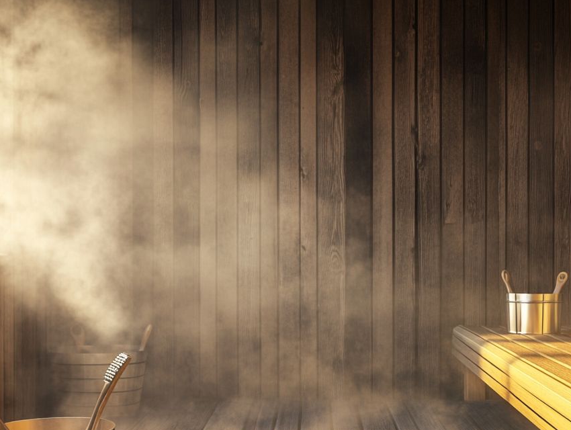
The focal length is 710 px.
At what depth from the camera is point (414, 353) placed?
10.2ft

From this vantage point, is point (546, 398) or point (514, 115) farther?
point (514, 115)

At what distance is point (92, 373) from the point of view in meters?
2.82

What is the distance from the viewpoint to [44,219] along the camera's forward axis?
301 cm

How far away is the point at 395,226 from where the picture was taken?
315cm

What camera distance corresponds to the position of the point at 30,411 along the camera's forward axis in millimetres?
2868

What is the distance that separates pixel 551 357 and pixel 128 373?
163cm

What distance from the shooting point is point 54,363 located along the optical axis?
2880mm

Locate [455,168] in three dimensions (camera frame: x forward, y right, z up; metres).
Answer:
(3.14, 0.76, 0.21)

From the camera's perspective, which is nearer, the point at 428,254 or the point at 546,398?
the point at 546,398

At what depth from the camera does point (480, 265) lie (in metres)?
3.13

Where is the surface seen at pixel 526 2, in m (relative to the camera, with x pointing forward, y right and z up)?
(3.17, 1.09, 0.96)

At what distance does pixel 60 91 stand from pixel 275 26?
976 mm

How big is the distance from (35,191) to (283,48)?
122cm

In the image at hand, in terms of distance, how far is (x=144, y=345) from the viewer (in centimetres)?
297

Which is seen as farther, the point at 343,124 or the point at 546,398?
the point at 343,124

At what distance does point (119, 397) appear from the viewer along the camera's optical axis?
9.21 ft

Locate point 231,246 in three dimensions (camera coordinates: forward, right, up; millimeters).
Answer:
(3179, -239, -140)

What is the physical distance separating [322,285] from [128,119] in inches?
44.7

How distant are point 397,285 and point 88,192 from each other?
1424 mm

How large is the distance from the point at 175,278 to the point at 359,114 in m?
1.10
